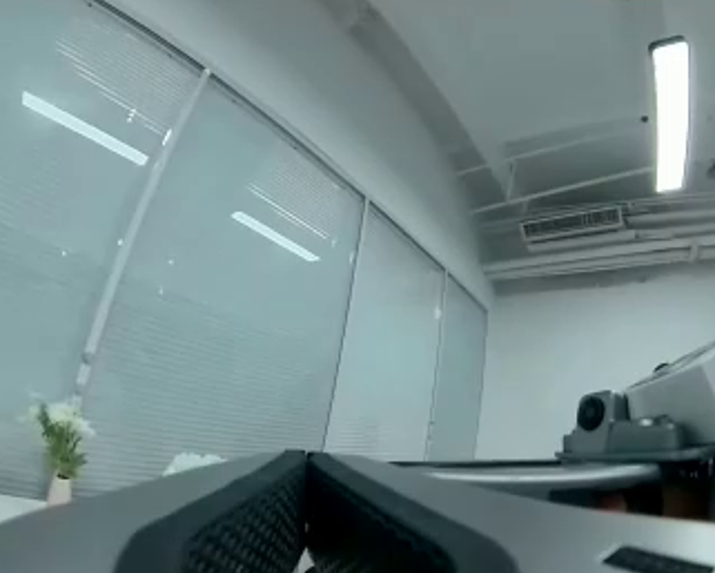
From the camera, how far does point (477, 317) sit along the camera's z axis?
3.270m

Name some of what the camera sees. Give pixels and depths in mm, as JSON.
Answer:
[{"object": "plant", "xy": [63, 440], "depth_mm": 563}]

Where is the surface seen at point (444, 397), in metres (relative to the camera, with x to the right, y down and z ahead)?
(0.688, 0.860, 2.529)

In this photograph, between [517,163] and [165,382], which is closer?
[165,382]

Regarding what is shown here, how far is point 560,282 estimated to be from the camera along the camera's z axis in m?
3.412

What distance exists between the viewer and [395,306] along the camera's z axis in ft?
6.831

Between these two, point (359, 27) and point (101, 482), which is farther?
point (359, 27)

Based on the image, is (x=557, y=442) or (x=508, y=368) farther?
(x=508, y=368)

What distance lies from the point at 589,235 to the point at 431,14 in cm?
229.1

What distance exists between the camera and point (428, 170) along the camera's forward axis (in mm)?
2664

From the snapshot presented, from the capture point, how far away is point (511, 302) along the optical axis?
360.3 cm

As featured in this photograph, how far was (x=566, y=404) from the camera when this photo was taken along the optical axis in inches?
112.25

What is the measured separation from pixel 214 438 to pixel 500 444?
9.381 ft

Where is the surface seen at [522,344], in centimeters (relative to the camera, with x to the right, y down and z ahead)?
(171.2, 58.6, 333.2)

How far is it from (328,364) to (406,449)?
95.9 centimetres

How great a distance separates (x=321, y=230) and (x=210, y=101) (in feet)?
2.555

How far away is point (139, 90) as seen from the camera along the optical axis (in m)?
0.948

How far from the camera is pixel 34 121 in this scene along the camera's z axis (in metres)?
0.669
